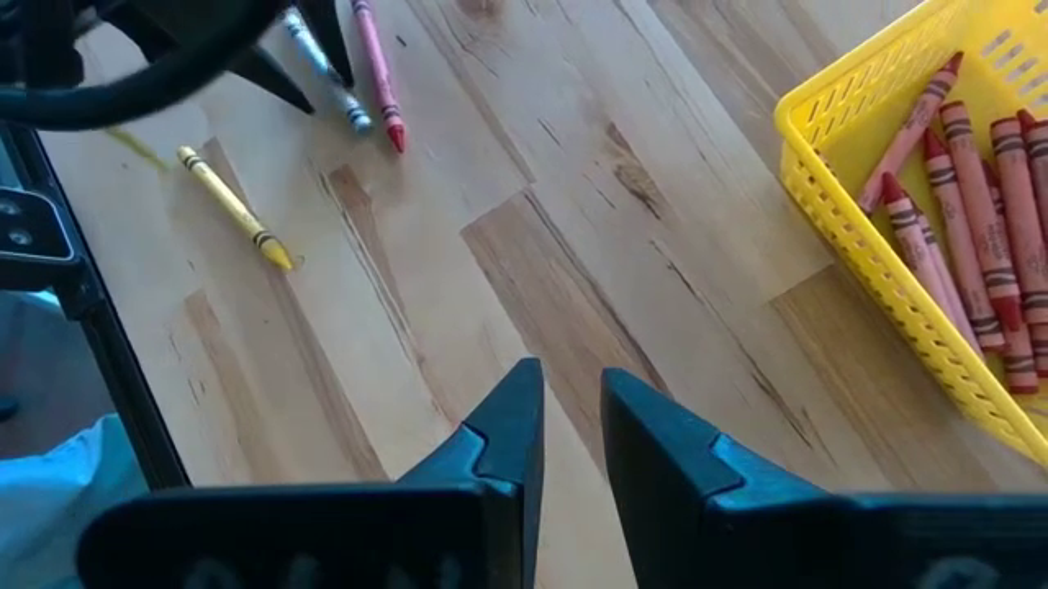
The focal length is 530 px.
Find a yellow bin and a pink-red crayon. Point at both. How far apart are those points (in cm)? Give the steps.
Yellow bin: pixel (842, 113), depth: about 20.8 cm
Pink-red crayon: pixel (984, 221), depth: about 20.2 cm
Gap in the image plane: about 6.8 cm
Depth gap = 20.8 - 20.2 = 0.6 cm
Distance = sqrt(gap in the image plane^2 + depth gap^2) = sqrt(6.8^2 + 0.6^2) = 6.8 cm
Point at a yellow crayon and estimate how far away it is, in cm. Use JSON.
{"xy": [264, 239], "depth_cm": 26.4}
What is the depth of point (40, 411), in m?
1.239
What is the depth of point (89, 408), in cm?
121.5
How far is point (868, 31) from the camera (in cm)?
23.0
